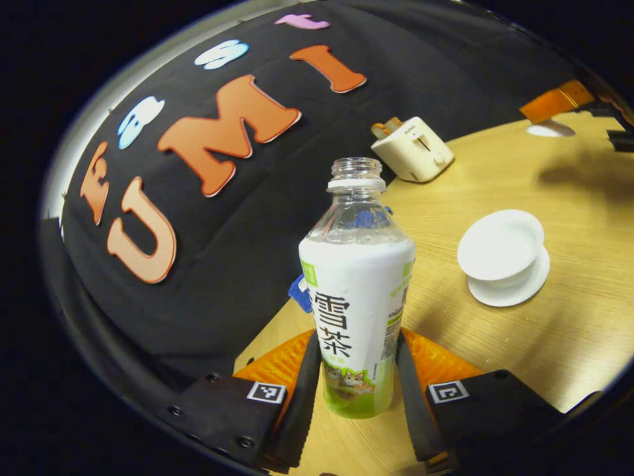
point (283,315)/point (352,389) farther from lens	Point (283,315)
point (459,156) to point (352,389) straight line	55.1 cm
camera proximity point (459,156) vs point (373,114)	Point (459,156)
point (385,151) depth estimate	44.6 cm
camera-to-point (264,336) distance	54.8 cm
point (329,338) camera depth	9.7 cm
Distance (point (373,114), point (264,336))	82.0 cm
